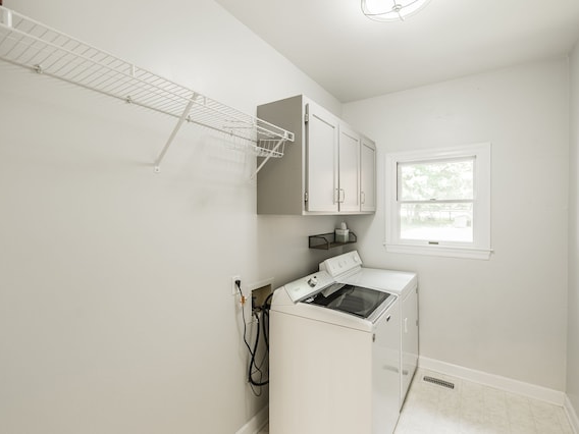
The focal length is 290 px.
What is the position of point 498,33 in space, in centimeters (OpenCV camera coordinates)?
(139, -122, 188)

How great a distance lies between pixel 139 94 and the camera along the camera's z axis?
129cm

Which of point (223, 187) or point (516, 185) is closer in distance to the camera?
point (223, 187)

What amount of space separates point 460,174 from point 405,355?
5.40ft

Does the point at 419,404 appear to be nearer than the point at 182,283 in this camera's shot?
No

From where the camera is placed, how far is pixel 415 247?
2765 mm

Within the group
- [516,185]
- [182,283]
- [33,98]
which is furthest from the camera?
[516,185]

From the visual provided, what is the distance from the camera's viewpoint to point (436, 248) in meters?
2.66

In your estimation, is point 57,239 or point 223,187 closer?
point 57,239

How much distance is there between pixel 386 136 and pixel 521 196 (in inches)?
49.8

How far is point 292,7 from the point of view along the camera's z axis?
1702 mm

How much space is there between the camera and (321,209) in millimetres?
1992

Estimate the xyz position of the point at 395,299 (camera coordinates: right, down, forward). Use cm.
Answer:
(75, 58, 202)

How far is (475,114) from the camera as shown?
8.10 ft

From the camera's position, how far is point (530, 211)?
7.43 feet

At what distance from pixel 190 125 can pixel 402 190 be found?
215cm

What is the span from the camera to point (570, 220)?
82.0 inches

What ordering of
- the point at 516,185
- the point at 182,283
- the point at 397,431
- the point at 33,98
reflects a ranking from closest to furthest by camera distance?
the point at 33,98
the point at 182,283
the point at 397,431
the point at 516,185

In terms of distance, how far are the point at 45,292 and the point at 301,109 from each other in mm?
1527

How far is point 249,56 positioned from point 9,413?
203 cm

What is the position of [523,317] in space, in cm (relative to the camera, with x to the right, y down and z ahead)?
(191, 82, 230)

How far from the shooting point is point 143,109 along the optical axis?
132cm

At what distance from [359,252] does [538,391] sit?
5.92ft
